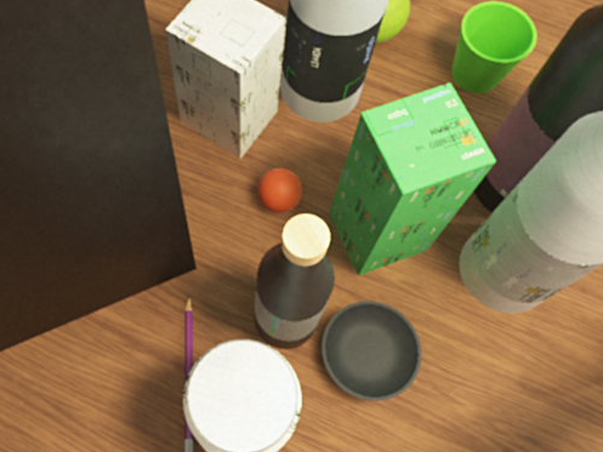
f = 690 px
Q1. Where along the depth axis is the bottle at (294,284), counting from the camera? I need it in cm.
A1. 50.2

Q2. Depth check: which is nearer the camera, the pencil at (187,367) or the cup at (494,40)?
A2. pencil

Q3. how far between the cup at (494,40) and the jar at (242,402)
I need it in cm.
A3. 49.2

Q4. Quick one: depth of the jar at (242,402)? I need it in cm.
A4. 50.1

Q5. does the point at (425,228) sit further than 140 centimetres away from the lens
True or false?
A5. false

Q6. How far are the pencil at (187,367) and the bottle at (294,284) from each other? I need it in cm.
A6. 19.2

